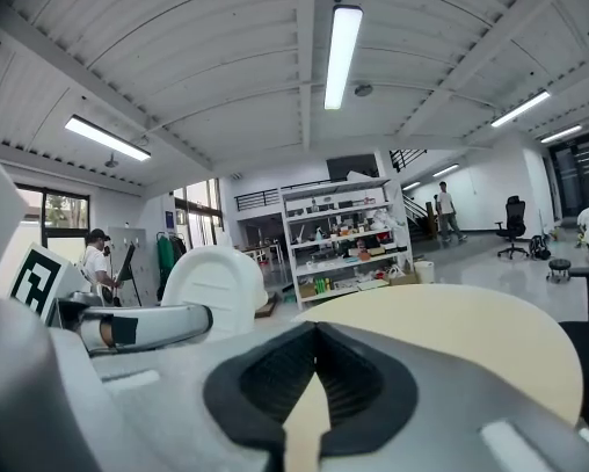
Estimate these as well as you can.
If I'm looking through this camera, how far away is the point at (366, 146)?
a) 3.0 meters b) 1.9 meters
a
Compute the depth difference, the point at (434, 136) minus the point at (187, 94).
a) 1.3 meters b) 2.3 meters
a
I want to know how far the point at (423, 88) is from the camera.
a) 0.9 meters b) 1.6 meters c) 5.1 meters d) 2.8 meters
b
How much distance separates the camera from the point at (455, 275)?
a) 1.1 meters b) 0.6 meters c) 2.2 meters
c
Guess how far the point at (271, 210) is from the lens.
a) 10.9 meters b) 5.5 meters
b
How distant is the point at (434, 136) from the point at (354, 108)?
a) 0.6 meters b) 4.5 meters c) 1.2 meters d) 2.3 meters
d
